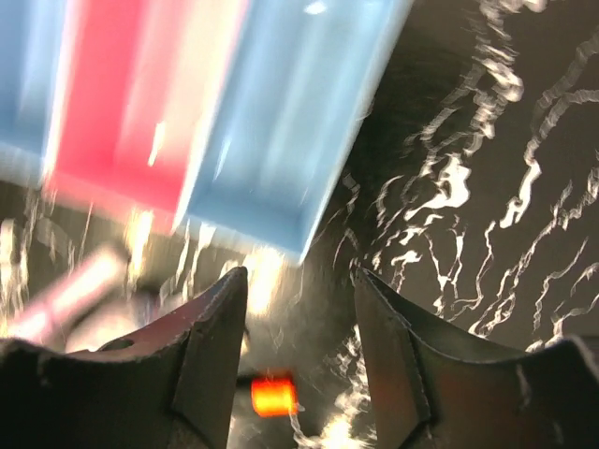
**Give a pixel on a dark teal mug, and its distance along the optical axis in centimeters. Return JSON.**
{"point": null, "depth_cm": null}

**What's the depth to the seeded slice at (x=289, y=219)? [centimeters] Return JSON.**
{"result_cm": null}

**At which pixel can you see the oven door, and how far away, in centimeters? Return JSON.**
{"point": null, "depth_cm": null}

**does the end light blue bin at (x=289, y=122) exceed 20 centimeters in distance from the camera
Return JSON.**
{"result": true}

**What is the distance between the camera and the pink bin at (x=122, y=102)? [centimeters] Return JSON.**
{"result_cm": 24.8}

